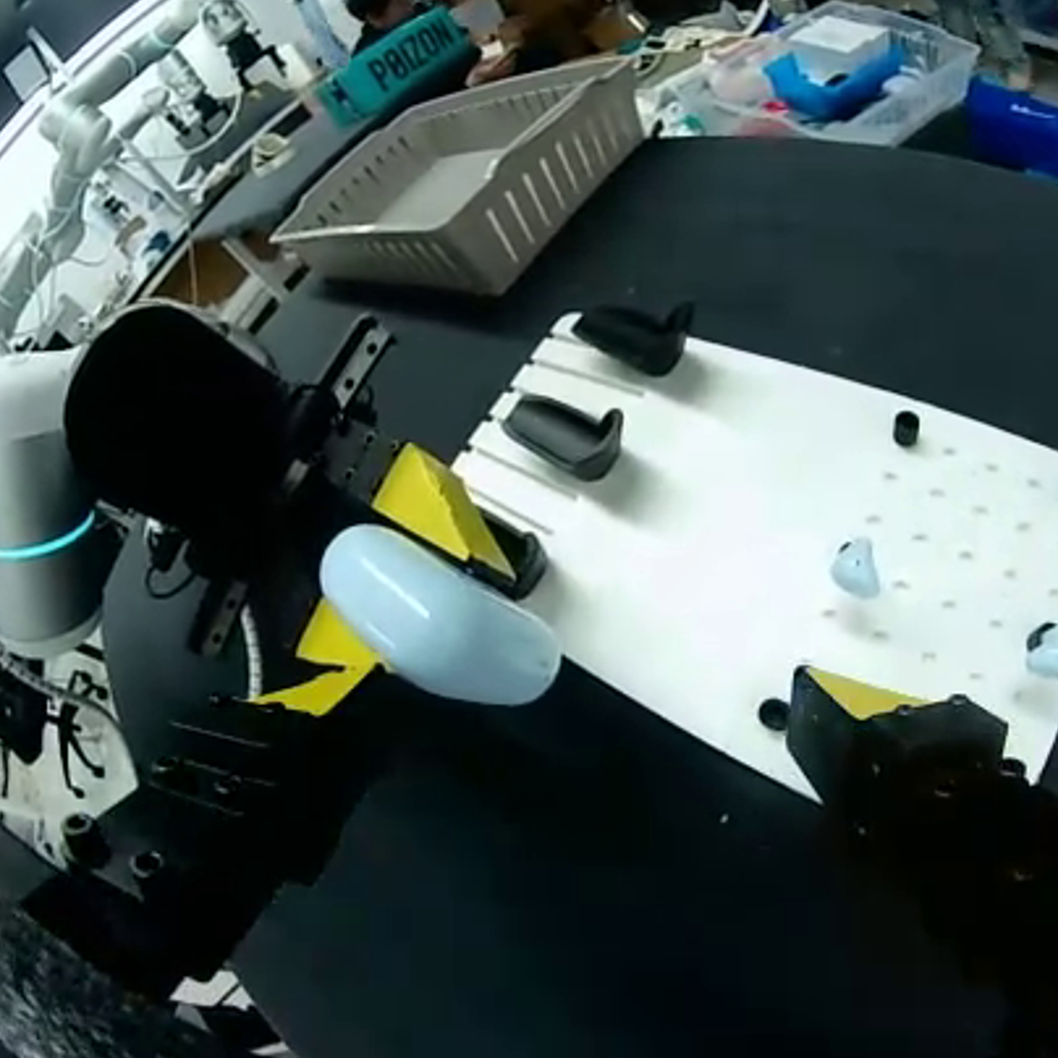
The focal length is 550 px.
Would you say the black stands near (x=566, y=433) is wider than 1 centimetre? Answer yes or no.
yes
